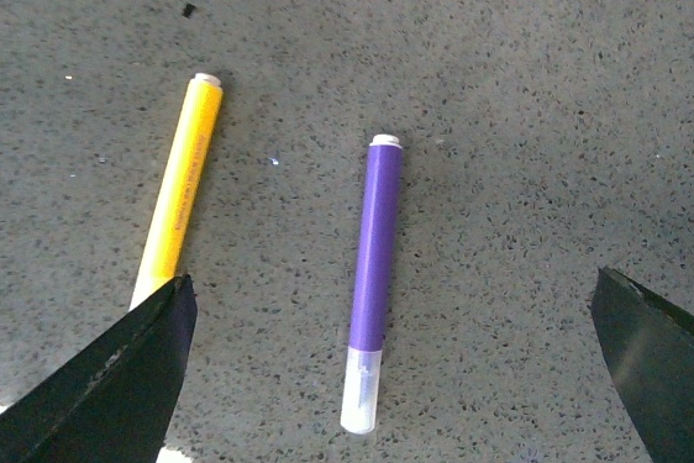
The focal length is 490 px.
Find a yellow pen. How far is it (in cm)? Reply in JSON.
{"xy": [182, 182], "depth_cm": 22.7}
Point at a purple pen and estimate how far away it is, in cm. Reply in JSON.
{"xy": [377, 254], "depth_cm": 22.3}
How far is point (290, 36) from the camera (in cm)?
24.8
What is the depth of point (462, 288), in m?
0.229
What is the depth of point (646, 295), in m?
0.089
